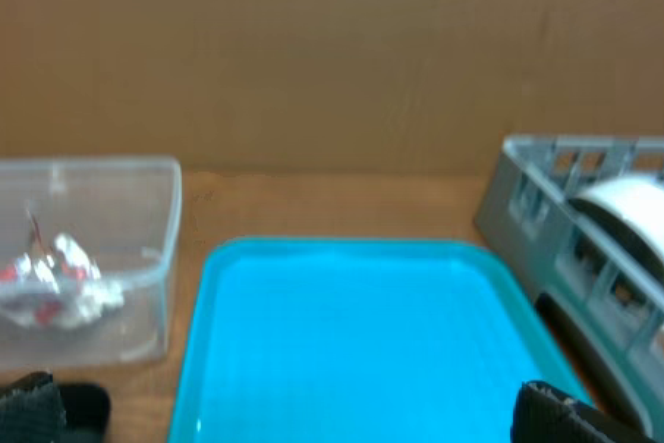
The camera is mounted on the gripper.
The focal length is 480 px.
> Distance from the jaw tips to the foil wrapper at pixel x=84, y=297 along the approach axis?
20.2 centimeters.
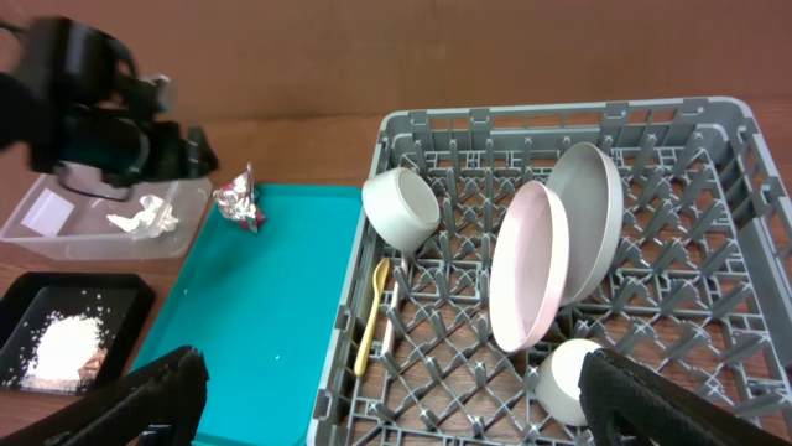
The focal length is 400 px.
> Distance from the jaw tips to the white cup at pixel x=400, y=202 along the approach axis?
39.3 centimeters.
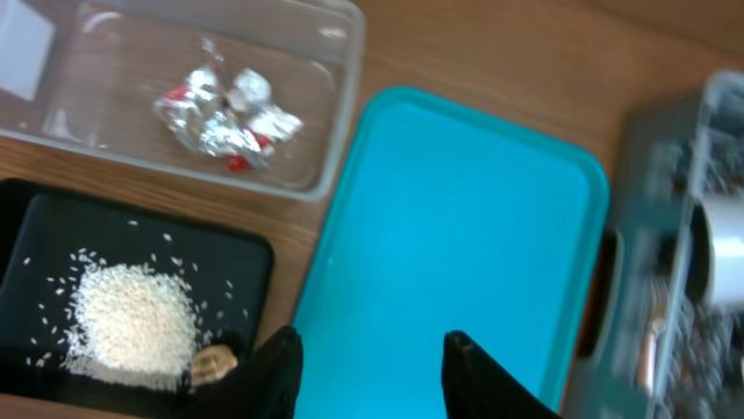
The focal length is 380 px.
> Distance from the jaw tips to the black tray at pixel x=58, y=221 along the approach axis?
26.7 centimeters.
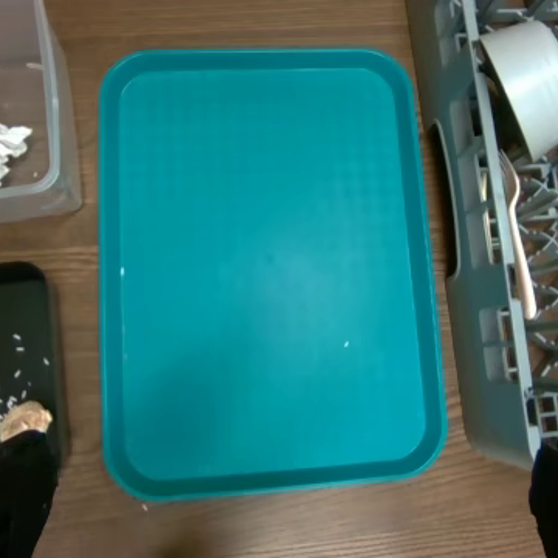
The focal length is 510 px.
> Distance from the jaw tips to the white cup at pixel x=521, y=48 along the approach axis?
35.8 centimeters.
